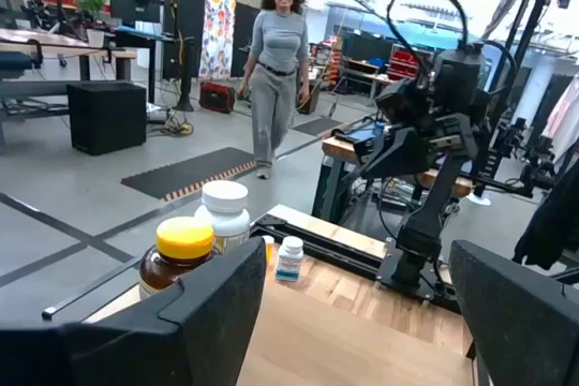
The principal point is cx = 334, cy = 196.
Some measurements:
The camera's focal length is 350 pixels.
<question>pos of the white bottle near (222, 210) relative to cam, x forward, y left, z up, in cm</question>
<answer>(39.1, 12.5, -1.7)</answer>
